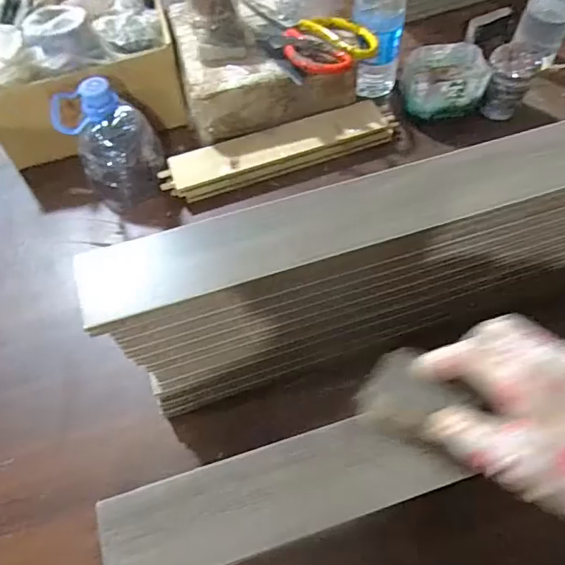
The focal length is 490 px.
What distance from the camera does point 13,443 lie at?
46.7 centimetres

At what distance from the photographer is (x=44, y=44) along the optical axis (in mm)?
545

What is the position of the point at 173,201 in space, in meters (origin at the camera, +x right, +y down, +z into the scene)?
(-0.138, -0.101, 0.609)

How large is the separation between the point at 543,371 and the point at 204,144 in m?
0.510

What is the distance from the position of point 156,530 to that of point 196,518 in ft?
0.086

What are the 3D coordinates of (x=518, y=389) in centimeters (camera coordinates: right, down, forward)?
(12.6, 5.7, 26.2)

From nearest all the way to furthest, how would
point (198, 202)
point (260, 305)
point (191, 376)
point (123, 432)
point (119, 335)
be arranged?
point (119, 335) < point (260, 305) < point (191, 376) < point (123, 432) < point (198, 202)

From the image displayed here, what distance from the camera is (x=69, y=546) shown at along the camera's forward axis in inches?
16.85

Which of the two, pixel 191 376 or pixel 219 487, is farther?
pixel 191 376

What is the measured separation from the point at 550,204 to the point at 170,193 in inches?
16.38

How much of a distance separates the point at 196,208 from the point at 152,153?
0.085m

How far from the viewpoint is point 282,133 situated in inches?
25.02

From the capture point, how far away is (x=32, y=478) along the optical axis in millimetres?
454

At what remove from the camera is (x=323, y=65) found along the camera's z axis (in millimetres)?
576

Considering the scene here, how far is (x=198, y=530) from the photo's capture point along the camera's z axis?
0.316 metres

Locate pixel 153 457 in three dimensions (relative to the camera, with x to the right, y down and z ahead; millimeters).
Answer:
(-125, 169, 466)

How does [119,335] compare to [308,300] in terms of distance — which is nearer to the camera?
[119,335]

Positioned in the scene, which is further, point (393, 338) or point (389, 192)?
point (393, 338)

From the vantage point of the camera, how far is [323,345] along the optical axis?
45.7 cm

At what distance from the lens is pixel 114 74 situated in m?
0.624

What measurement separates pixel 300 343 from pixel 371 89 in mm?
446

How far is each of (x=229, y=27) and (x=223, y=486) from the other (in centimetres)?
53.8

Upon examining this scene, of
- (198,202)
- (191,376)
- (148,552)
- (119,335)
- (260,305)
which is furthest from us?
(198,202)
